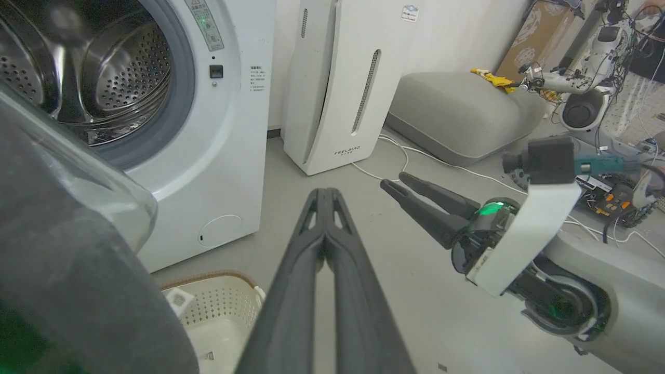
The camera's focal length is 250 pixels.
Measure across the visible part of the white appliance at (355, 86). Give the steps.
Real size ≈ 40.2 cm
Edges: (288, 76), (393, 93)
Size in pixels = √((393 − 288)² + (93 − 76)²) = 106 px
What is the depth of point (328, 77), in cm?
79.9
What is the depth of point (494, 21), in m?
1.624
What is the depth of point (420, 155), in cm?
139.2
